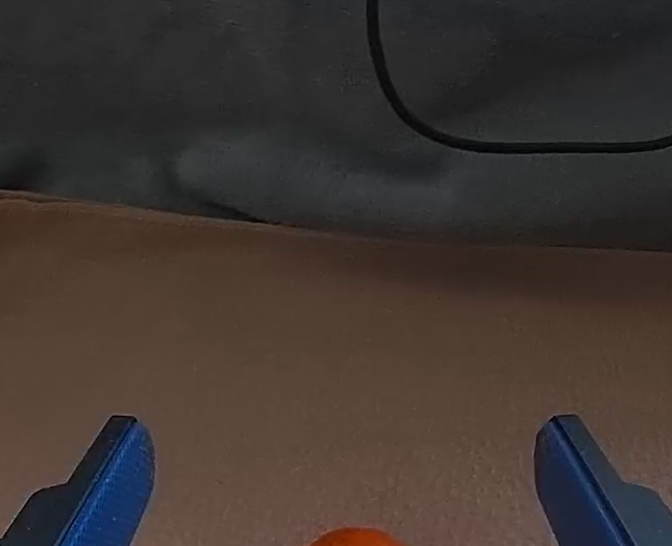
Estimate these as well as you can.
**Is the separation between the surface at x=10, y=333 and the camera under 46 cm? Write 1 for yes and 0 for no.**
1

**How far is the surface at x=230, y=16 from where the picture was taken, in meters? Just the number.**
0.222

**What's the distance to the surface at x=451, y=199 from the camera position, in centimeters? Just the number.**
26.5

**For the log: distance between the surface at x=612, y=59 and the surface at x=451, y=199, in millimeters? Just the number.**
89

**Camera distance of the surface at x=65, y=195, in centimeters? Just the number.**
26.5

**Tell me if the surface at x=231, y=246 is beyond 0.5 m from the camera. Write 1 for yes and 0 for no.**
0

